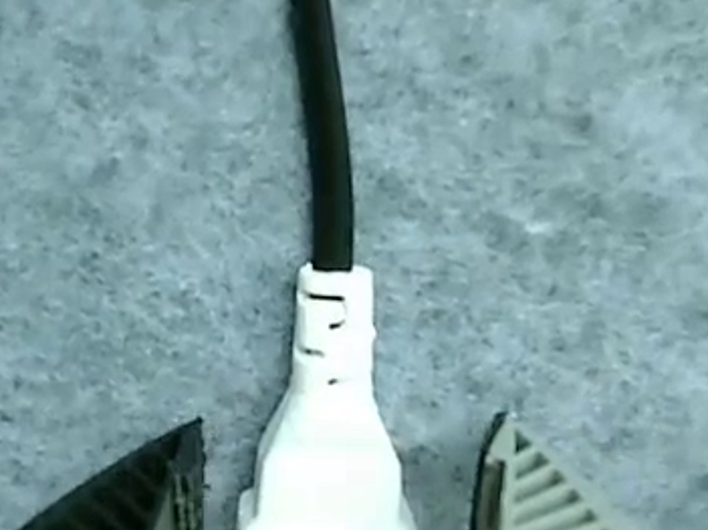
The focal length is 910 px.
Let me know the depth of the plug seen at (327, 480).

Looks like 11.8 cm.

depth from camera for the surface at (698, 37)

It's about 11.5 cm away.

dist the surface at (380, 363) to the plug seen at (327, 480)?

About 1.7 cm apart.

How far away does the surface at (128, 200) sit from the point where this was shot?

That's 11.3 cm.

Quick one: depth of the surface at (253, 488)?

Around 12.5 cm.

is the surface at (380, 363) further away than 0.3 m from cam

nope

